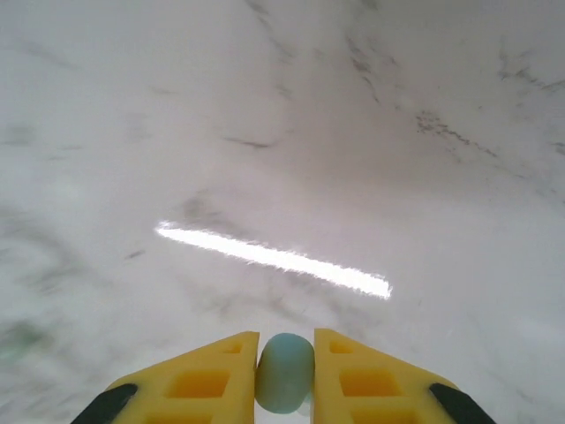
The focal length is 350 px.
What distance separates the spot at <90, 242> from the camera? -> 16.5 centimetres.
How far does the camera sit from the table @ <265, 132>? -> 13.1 centimetres.
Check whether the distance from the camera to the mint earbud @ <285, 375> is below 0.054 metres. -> No.
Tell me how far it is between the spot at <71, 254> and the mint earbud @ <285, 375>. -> 13.8 centimetres.
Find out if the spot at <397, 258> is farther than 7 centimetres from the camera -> Yes.
